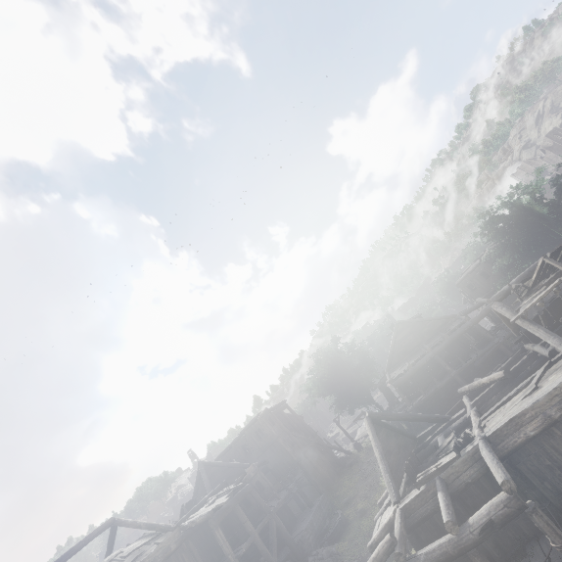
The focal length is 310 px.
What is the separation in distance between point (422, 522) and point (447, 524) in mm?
2703

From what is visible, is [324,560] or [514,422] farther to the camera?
[324,560]

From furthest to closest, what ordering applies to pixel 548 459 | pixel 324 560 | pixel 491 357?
pixel 491 357 → pixel 324 560 → pixel 548 459

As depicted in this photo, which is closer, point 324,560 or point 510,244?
point 324,560

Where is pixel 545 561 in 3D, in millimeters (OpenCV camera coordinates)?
(7597, 8083, 8961)

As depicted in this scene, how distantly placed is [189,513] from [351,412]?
23.6m

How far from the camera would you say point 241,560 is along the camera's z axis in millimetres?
19375

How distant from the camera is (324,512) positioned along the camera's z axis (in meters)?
23.6

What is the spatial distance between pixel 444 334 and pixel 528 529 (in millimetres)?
18476

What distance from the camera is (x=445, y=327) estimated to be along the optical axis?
29435mm

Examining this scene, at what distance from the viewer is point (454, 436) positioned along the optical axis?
560 inches

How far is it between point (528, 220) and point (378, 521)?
29678 millimetres

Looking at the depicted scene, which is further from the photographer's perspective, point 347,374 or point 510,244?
point 347,374

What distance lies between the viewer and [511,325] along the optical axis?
17.1 metres

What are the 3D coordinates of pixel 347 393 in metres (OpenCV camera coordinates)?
(8.63, 14.82, 40.84)

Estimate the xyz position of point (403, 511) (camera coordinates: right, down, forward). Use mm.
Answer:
(4995, 9428, 12628)

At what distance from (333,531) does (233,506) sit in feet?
23.9

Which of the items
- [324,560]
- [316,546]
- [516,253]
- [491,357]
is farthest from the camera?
[516,253]

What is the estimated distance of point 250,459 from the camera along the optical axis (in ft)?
105

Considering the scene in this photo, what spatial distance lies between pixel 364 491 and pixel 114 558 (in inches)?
723

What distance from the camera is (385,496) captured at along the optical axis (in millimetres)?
16975

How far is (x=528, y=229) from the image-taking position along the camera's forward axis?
1193 inches

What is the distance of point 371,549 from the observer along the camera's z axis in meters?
13.3
